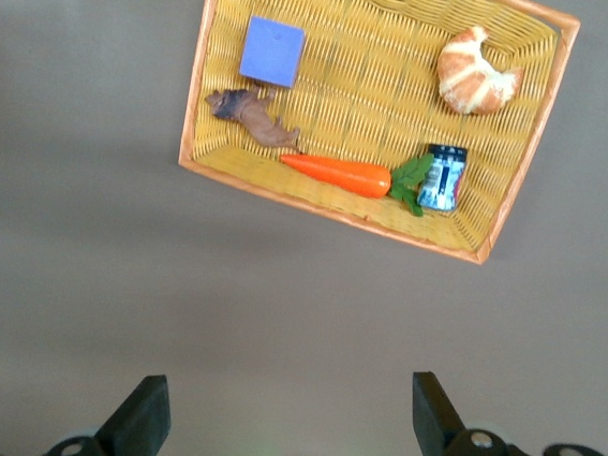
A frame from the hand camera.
At what distance from the camera does pixel (141, 347) appear in cm? Number only.
=> 63.8
Is pixel (483, 368) further away from the camera than pixel (413, 79)? Reply YES or NO.
=> YES
Looking at this photo, what's the depth of pixel (280, 343) in cm? Number only.
=> 61.4
Please tell me the depth of pixel (503, 85) as seen from the camera. [cm] Number only.
=> 46.0
